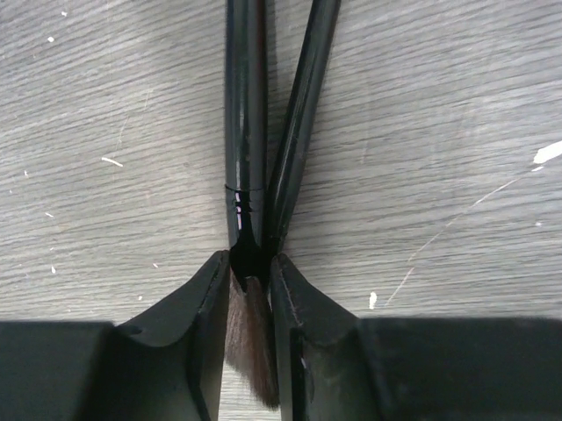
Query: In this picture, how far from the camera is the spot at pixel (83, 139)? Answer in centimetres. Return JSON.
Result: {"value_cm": 15.4}
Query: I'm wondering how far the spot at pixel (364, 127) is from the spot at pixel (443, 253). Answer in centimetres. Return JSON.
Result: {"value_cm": 5.7}
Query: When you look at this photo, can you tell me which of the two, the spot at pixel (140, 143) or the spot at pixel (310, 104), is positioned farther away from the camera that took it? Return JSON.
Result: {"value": "spot at pixel (140, 143)"}
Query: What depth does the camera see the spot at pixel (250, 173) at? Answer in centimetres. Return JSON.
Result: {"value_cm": 13.1}
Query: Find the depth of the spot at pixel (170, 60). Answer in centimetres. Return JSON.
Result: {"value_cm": 13.5}
